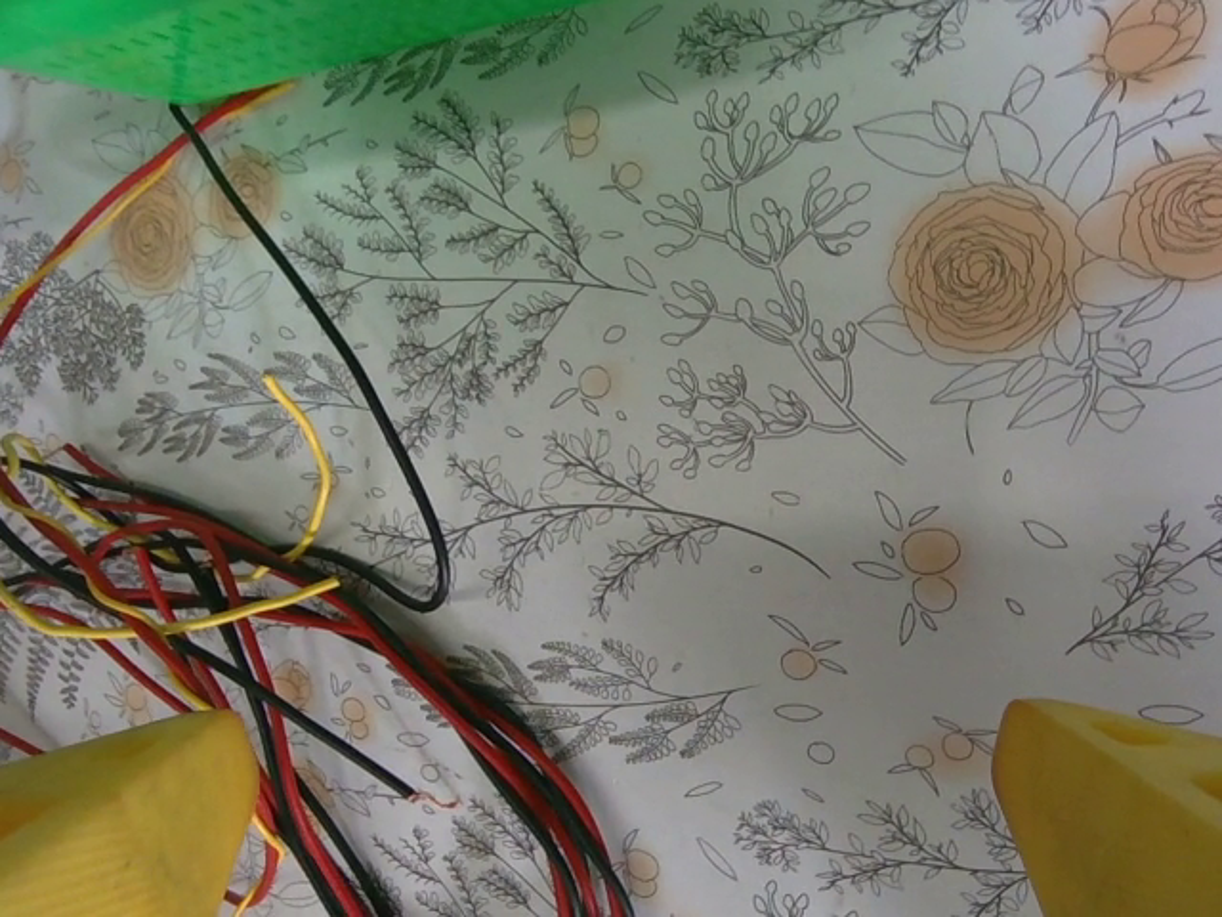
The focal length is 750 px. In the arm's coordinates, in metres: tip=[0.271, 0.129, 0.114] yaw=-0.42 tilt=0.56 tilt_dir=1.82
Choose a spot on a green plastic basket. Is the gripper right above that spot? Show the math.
Green plastic basket: at (298, 39)
Spot straight below the gripper: (767, 594)
Offset right in the picture ≈ -0.109 m
Offset up in the picture ≈ 0.144 m
Picture right, in the arm's axes = (cos(yaw), sin(yaw)) = (cos(-0.42), sin(-0.42)) = (0.913, -0.408)
Picture up, in the arm's axes = (-sin(yaw), cos(yaw)) = (0.408, 0.913)
Move = offset right × picture right + offset up × picture up = -0.109 × (0.913, -0.408) + 0.144 × (0.408, 0.913) = (-0.041, 0.176) m
Goal = tip + move = (0.271, 0.129) + (-0.041, 0.176) = (0.230, 0.305) m
Length of the move = √((-0.041)² + 0.176²) = 0.181 m
Lined up (within 0.02 m)? 0.181 ≥ 0.02, so no
